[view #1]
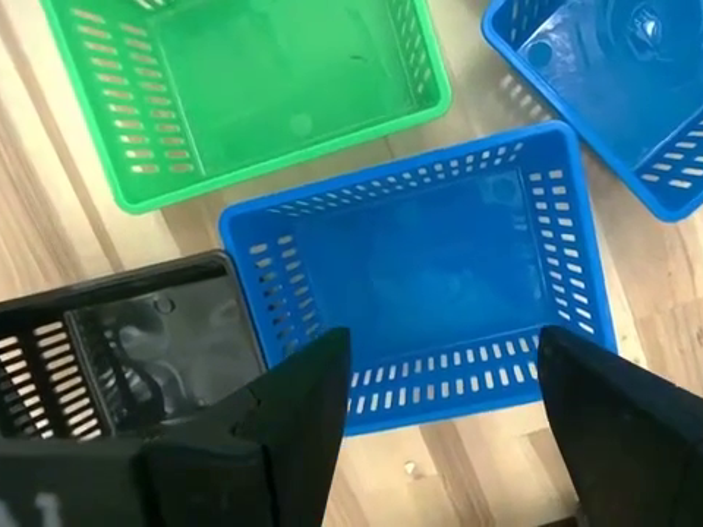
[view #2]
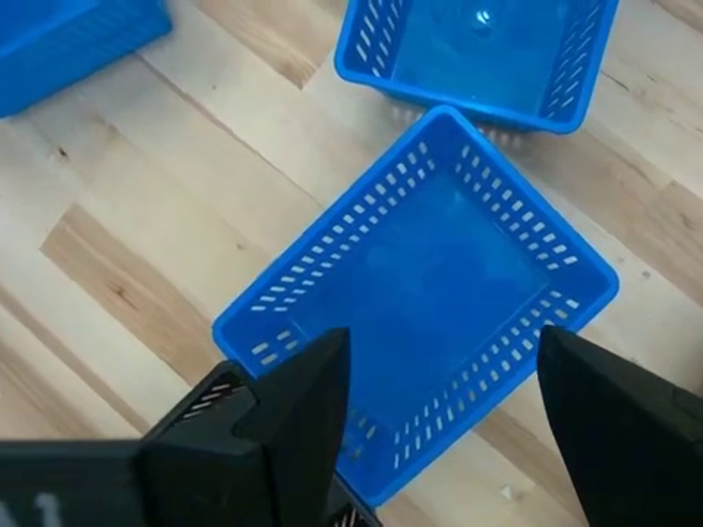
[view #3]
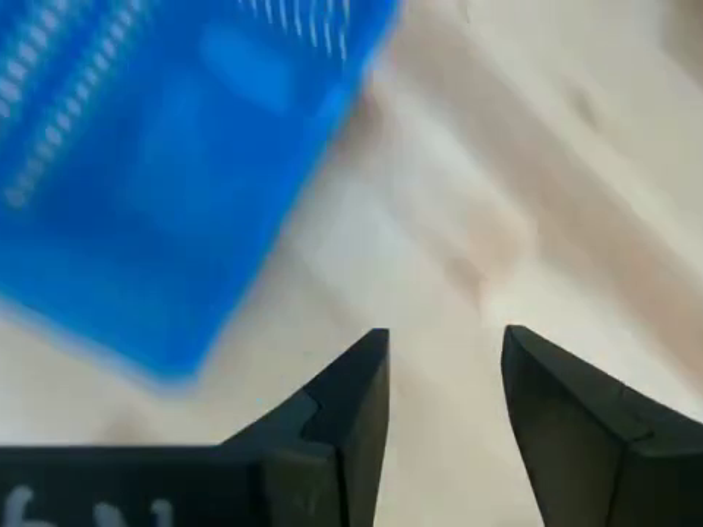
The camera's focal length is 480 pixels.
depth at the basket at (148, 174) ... 21.7 cm
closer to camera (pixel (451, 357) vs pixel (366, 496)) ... Pixel (366, 496)
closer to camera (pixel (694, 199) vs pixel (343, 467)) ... Pixel (343, 467)
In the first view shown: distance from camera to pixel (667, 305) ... 23.5 cm
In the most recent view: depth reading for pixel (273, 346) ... 21.0 cm
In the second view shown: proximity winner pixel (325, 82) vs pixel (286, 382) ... Pixel (286, 382)
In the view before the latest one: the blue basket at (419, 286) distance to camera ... 26.6 cm
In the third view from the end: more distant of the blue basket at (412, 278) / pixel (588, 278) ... The blue basket at (412, 278)
